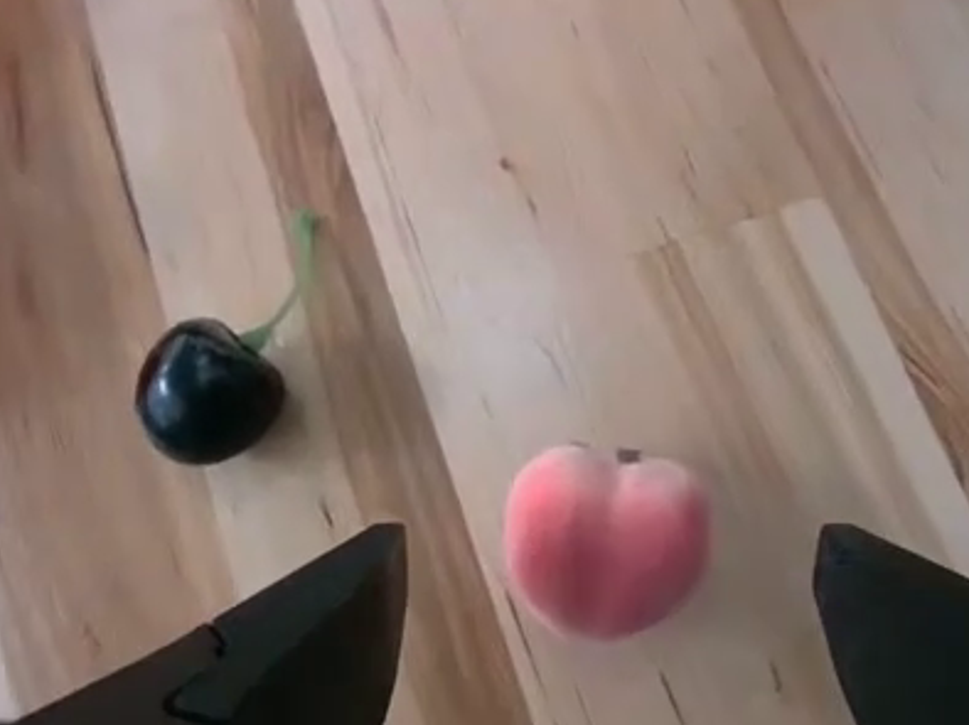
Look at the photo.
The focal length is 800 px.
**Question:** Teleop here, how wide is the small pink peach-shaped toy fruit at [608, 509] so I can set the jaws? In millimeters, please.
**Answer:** About 31 millimeters across.

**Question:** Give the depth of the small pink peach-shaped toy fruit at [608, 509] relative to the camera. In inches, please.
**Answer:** 4.7 inches, roughly.

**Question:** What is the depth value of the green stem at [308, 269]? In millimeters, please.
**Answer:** It's about 157 millimeters away.

